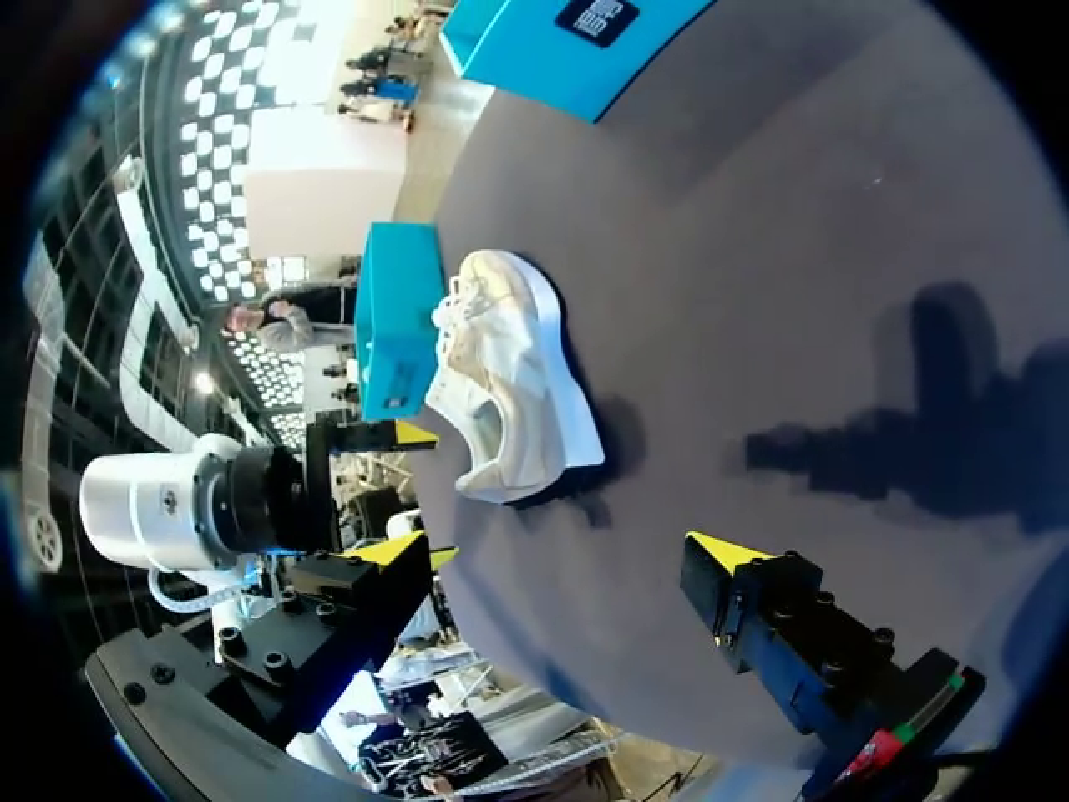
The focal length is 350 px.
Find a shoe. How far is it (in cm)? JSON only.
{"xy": [503, 385], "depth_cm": 27.6}
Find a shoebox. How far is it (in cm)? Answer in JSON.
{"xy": [403, 284], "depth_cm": 55.2}
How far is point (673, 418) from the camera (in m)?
0.24
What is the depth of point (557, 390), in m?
0.31
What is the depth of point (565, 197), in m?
0.31
